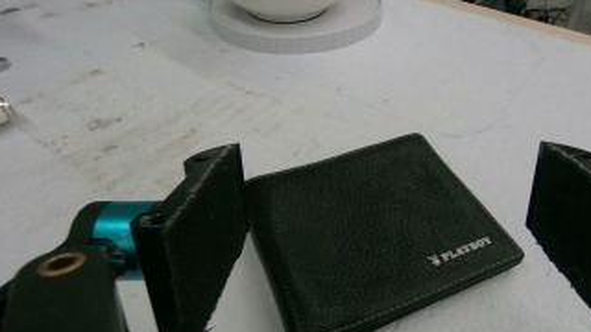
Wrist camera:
8 cm: is the wallet wider than that? Answer yes or no. Answer: Yes.
What's the depth of the wallet in this frame? Answer: 18.6 cm.
